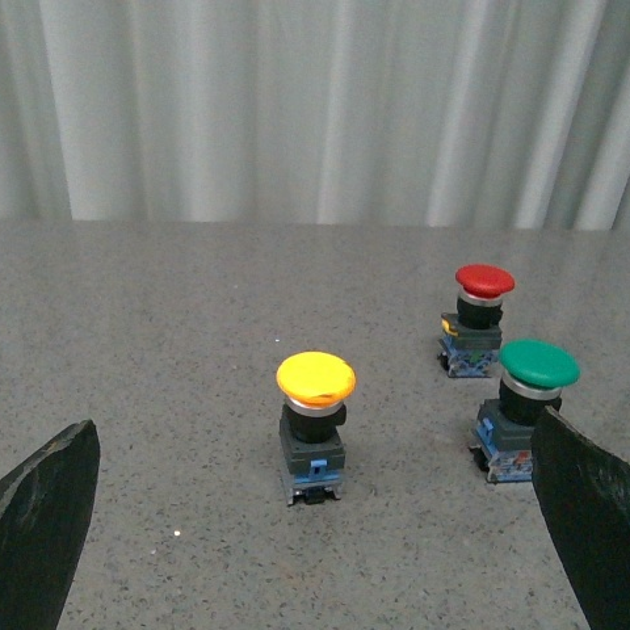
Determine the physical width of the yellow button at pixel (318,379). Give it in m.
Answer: Something like 0.037 m.
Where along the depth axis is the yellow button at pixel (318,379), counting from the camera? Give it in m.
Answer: About 0.252 m.
